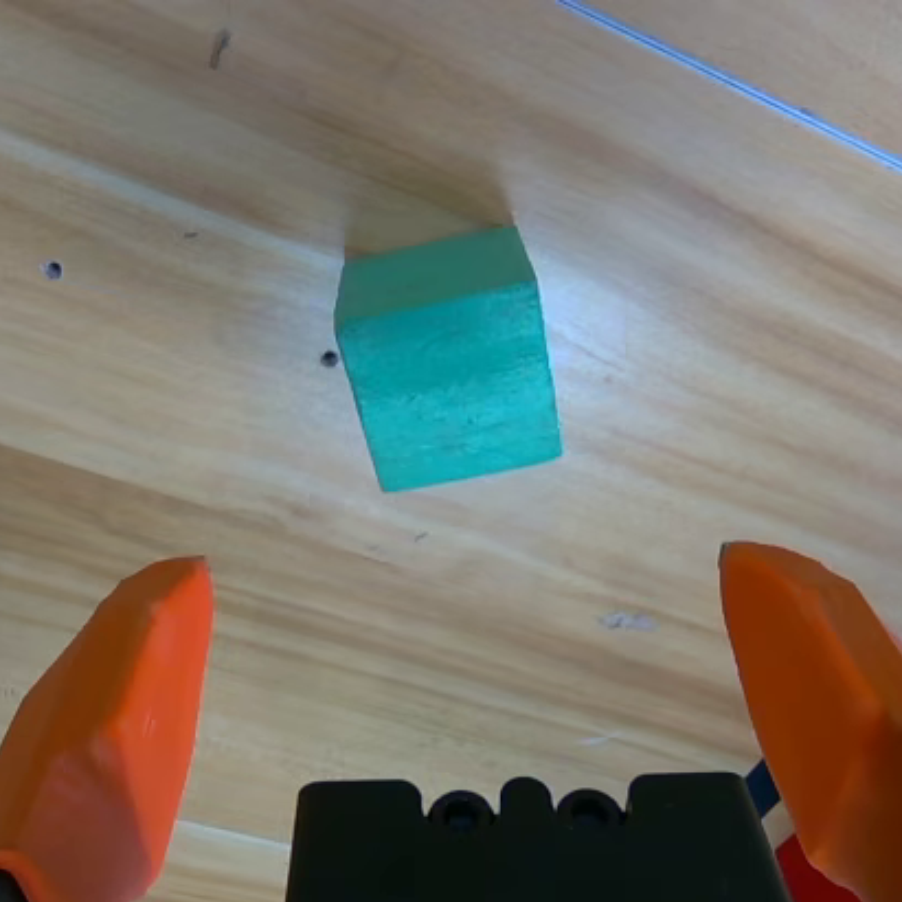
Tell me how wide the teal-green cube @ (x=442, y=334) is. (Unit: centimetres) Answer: about 3.9 cm
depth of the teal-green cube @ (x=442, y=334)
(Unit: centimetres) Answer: about 16.8 cm
